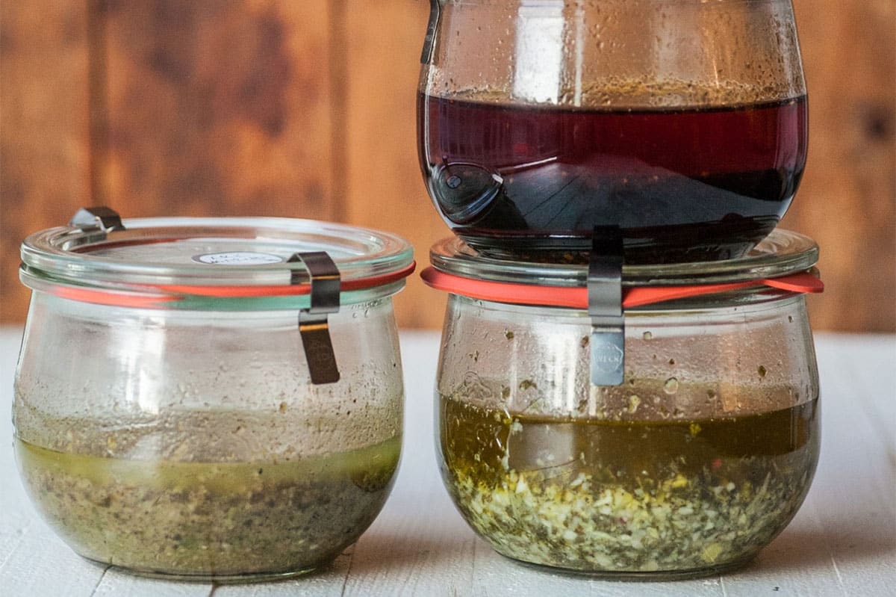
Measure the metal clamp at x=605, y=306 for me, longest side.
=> About 33 mm.
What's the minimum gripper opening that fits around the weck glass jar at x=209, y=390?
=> About 84 mm.
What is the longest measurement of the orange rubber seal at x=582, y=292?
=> About 85 mm.
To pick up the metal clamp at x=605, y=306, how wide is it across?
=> About 7 mm.
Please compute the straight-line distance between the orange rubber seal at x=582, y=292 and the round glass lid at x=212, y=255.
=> About 92 mm.
